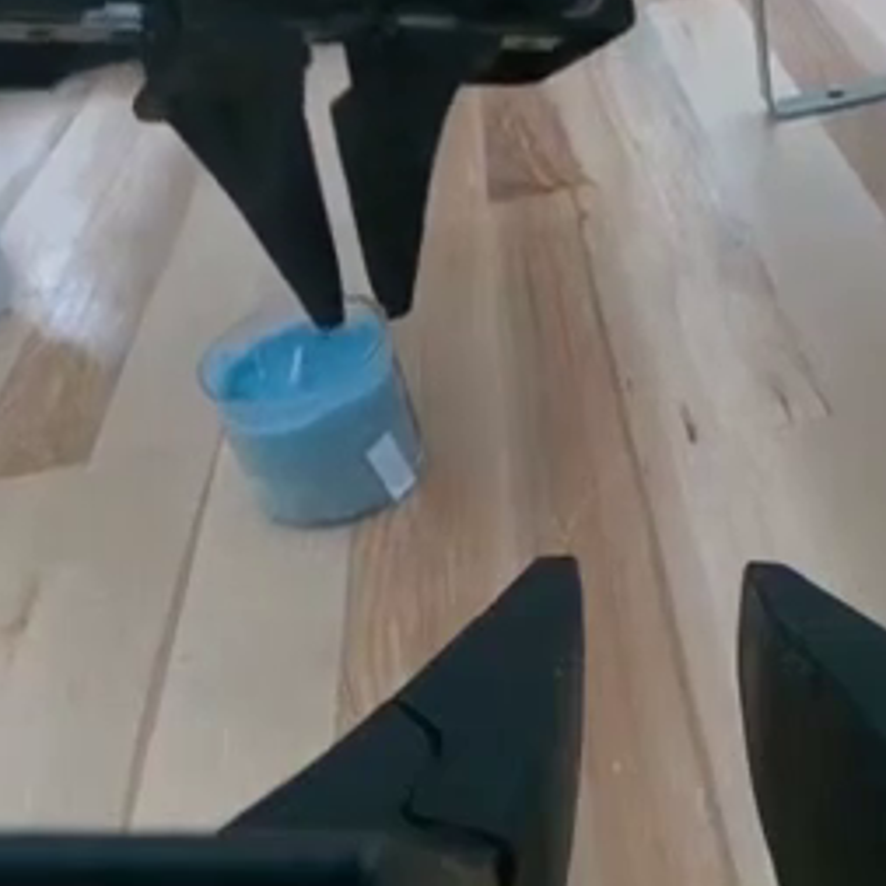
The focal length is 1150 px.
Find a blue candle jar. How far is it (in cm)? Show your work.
Pixel: (299, 383)
Edges: (282, 310), (342, 519)
Span in the image = sqrt((342 - 282)^2 + (519 - 310)^2) = 217 px
Real span ≈ 5.8 cm
Depth = focal length * real span / span in the image = 1150 * 5.8 / 217 = 30.7 cm
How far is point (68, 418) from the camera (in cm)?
37.6
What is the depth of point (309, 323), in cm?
30.3
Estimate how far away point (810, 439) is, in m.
0.30
